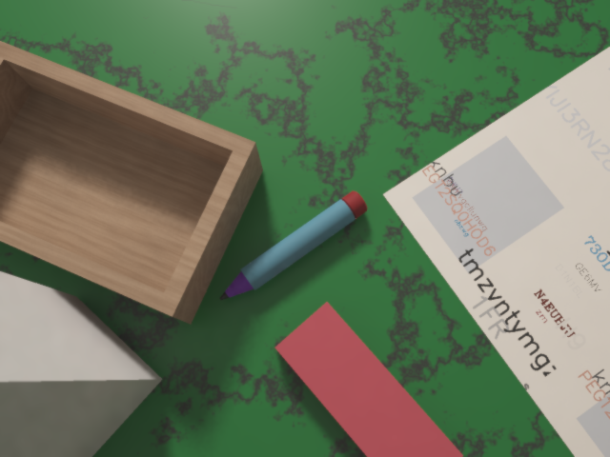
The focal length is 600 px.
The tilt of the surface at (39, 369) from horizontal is 90 degrees.
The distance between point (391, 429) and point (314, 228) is 10.6 cm.
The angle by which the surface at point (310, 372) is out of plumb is 90 degrees.
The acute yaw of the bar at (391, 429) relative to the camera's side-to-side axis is 49 degrees.
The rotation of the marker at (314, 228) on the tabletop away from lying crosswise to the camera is 36 degrees.
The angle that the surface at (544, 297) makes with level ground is 0 degrees.
